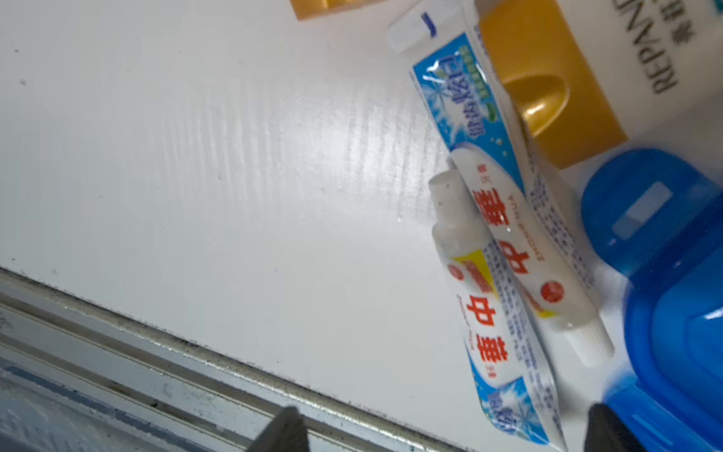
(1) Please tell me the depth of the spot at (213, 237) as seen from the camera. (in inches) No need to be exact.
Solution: Approximately 7 inches
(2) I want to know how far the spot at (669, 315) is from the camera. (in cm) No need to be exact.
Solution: Approximately 11 centimetres
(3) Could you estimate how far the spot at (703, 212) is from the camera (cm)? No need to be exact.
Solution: Approximately 10 centimetres
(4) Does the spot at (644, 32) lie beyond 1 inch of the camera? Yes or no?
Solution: Yes
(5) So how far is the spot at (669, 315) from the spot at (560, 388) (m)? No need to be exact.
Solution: Approximately 0.05 metres
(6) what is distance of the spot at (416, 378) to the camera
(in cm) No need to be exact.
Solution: Approximately 17 centimetres
